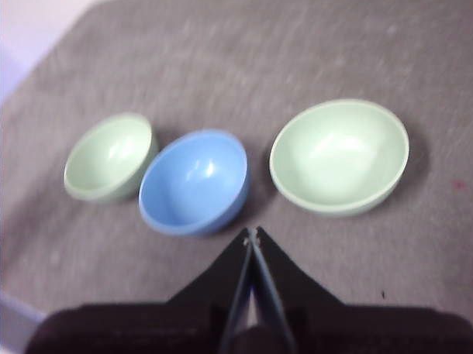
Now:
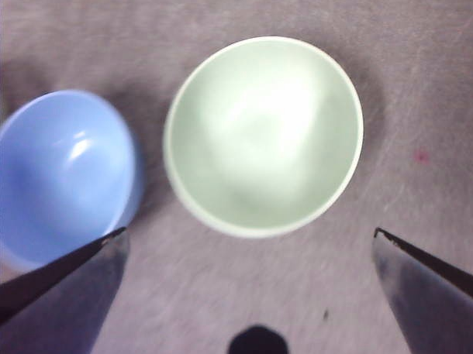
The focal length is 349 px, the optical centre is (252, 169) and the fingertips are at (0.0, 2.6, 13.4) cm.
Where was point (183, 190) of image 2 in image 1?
[281, 186]
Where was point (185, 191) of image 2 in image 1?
[281, 187]
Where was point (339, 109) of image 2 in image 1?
[392, 147]
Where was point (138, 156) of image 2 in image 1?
[248, 172]
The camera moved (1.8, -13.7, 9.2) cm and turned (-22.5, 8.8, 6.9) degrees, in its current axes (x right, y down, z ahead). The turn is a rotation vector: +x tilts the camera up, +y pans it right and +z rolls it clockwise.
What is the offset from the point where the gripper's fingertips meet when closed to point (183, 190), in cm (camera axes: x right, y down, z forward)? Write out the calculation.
Same point in image 1: (281, 186)
Lens distortion: small
With the camera's turn undone = (281, 186) rotated by (22.5, -8.8, -6.9) degrees = (220, 44)
Parallax in y = 44 - 190 = -146 px
Pixels from centre = 44 - 169 = -125 px
Depth = (focal length * move down - pixels from centre * move ahead) / parallax = (349 * (-13.7) - (-125) * 9.2) / (-146) = (-4781.3 - (-1150)) / (-146) = -3631.3 / (-146) = 24.9 cm
Right of the camera = (x - centre x) * depth / focal length = (183 - 252) * 24.9 / 349 = -4.9 cm
Down from the camera = (y - centre y) * depth / focal length = (190 - 169) * 24.9 / 349 = 1.5 cm
From the fingertips = (right, down, depth) - fingertips = (-4.9, 1.5, 24.9) - (0.0, 2.6, 13.4) = (-4.9, -1.1, 11.5) cm
Between the fingers? no
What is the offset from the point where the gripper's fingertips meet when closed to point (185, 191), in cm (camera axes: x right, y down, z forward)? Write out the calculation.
Same point in image 1: (281, 187)
Lens distortion: small
With the camera's turn undone = (281, 187) rotated by (22.5, -8.8, -6.9) degrees = (220, 45)
Parallax in y = 45 - 191 = -146 px
Pixels from centre = 45 - 169 = -124 px
Depth = (focal length * move down - pixels from centre * move ahead) / parallax = (349 * (-13.7) - (-124) * 9.2) / (-146) = (-4781.3 - (-1140.8)) / (-146) = -3640.5 / (-146) = 24.9 cm
Right of the camera = (x - centre x) * depth / focal length = (185 - 252) * 24.9 / 349 = -4.8 cm
Down from the camera = (y - centre y) * depth / focal length = (191 - 169) * 24.9 / 349 = 1.6 cm
From the fingertips = (right, down, depth) - fingertips = (-4.8, 1.6, 24.9) - (0.0, 2.6, 13.4) = (-4.8, -1.0, 11.5) cm
Between the fingers? no
